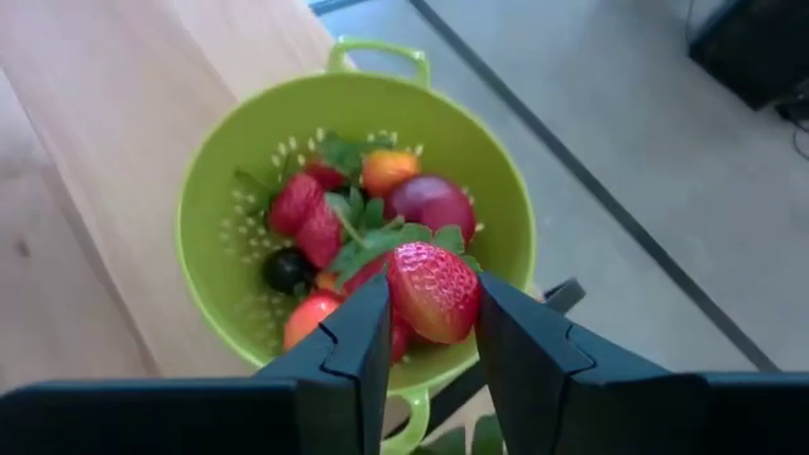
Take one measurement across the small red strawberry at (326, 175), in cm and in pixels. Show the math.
Real size ≈ 1.9 cm
Endpoints: (310, 162), (339, 186)
Apparent size = √((339 - 310)² + (186 - 162)²) = 38 px
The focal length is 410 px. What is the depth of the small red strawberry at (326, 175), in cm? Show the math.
Depth = focal length × real size / apparent size = 410 × 1.9 / 38 = 20.5 cm
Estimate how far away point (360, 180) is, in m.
0.219
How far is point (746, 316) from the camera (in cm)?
156.8
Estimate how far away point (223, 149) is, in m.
0.181
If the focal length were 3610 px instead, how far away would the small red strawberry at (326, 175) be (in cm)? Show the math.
Depth = focal length × real size / apparent size = 3610 × 1.9 / 38 = 180.5 cm
